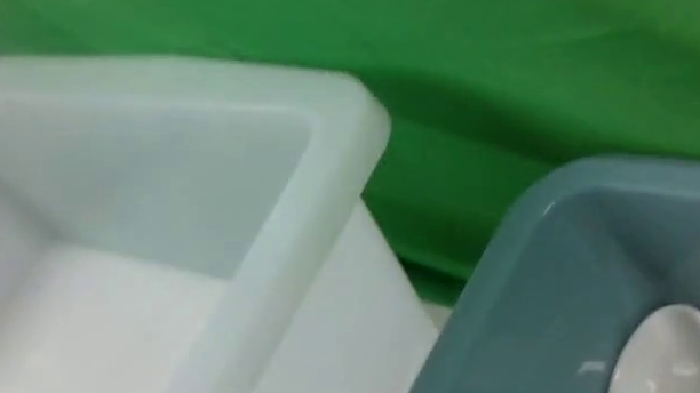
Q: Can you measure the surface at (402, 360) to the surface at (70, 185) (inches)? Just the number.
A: 9.0
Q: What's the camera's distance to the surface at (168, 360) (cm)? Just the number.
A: 53.7
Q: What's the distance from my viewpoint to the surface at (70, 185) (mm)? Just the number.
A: 557
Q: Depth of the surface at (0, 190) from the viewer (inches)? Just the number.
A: 24.3
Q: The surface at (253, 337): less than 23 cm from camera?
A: No
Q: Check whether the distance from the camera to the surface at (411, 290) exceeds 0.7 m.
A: No
